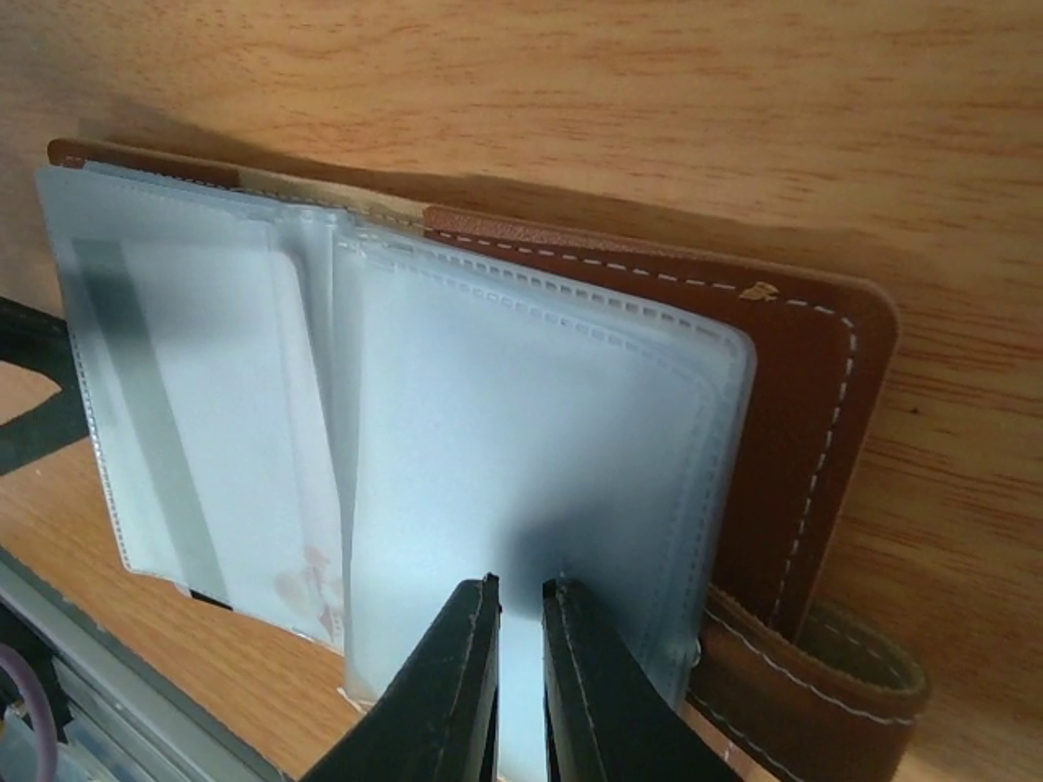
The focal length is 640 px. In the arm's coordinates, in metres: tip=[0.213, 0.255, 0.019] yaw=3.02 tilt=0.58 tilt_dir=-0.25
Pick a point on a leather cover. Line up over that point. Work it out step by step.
Leather cover: pixel (809, 685)
Spot straight below the gripper: (523, 611)
Gap right in the picture ≈ 0.039 m
Gap up in the picture ≈ 0.008 m (as if seen from straight overhead; perspective puts the point's pixel below the landing spot)
Picture right, in the arm's axes = (cos(yaw), sin(yaw)) = (cos(3.02), sin(3.02)) = (-0.993, 0.121)
Picture up, in the arm's axes = (-sin(yaw), cos(yaw)) = (-0.121, -0.993)
Move = gap right * picture right + gap up * picture up = 0.039 * (-0.993, 0.121) + 0.008 * (-0.121, -0.993) = (-0.040, -0.003) m
Target = tip + move = (0.213, 0.255) + (-0.040, -0.003) = (0.173, 0.252) m
Length of the move = sqrt((-0.040)^2 + (-0.003)^2) = 0.040 m
Lined up to begin with (within 0.02 m)? 0.040 >= 0.02, so no
